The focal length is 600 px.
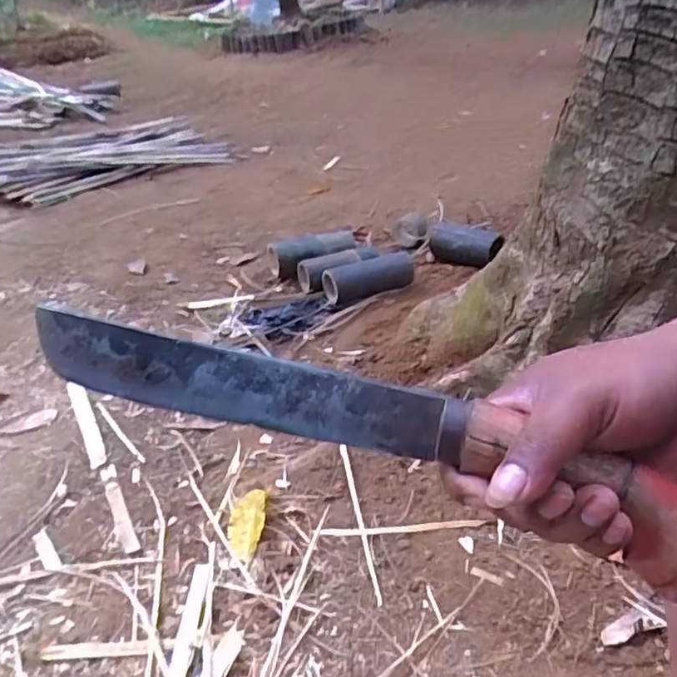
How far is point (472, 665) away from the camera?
67.8 centimetres

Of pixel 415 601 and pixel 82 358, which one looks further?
pixel 415 601

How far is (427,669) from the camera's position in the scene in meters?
0.68

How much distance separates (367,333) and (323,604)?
0.82 meters

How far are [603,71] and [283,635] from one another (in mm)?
879

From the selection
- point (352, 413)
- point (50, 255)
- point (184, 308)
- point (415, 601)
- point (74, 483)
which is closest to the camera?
point (352, 413)

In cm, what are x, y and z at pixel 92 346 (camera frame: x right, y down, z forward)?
(-12.6, 0.4, 31.8)

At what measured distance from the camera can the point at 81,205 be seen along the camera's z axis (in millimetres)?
2374

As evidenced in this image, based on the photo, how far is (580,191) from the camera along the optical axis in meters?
0.92

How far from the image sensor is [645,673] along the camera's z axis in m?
0.65

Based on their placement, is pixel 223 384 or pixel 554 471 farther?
pixel 223 384

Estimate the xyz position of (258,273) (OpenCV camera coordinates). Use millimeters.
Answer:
(-229, -189, 1762)

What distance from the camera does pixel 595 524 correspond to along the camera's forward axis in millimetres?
254

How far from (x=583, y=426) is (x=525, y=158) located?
2.71 m

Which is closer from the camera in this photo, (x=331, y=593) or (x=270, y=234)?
(x=331, y=593)

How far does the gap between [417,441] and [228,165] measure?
8.733ft

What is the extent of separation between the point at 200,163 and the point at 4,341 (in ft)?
5.10

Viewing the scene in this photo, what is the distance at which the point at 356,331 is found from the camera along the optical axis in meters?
1.52

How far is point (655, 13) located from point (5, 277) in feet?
5.71

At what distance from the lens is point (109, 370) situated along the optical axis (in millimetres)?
318

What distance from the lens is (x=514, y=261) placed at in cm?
110.7

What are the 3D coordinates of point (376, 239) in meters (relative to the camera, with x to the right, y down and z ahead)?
(0.127, -0.326, 1.977)

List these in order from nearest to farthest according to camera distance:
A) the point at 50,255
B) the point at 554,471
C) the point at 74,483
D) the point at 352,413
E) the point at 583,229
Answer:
1. the point at 554,471
2. the point at 352,413
3. the point at 583,229
4. the point at 74,483
5. the point at 50,255
